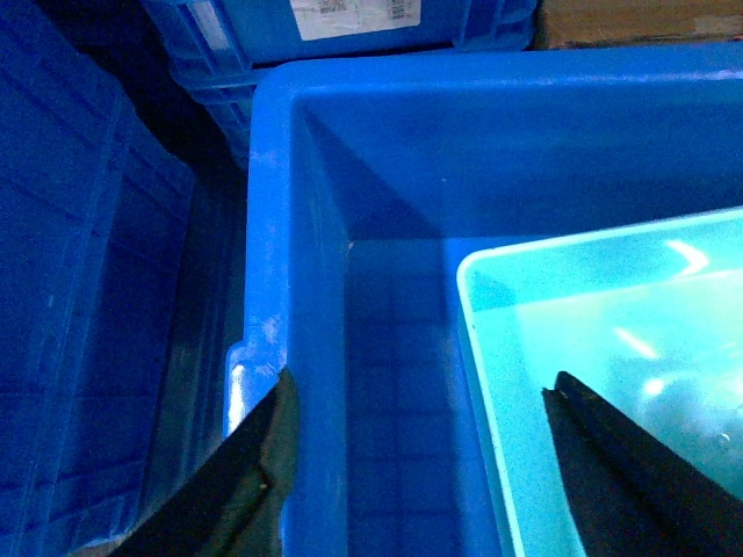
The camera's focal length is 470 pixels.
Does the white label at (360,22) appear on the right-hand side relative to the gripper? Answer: Nope.
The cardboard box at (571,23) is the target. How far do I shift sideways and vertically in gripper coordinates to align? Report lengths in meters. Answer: 0.147m right; 0.063m up.
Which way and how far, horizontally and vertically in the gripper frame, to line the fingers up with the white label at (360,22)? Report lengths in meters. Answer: 0.023m left; 0.064m up.
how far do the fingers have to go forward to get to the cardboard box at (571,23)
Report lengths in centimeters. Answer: 36.5cm.
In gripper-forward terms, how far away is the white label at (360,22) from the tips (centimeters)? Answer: 31.5cm.
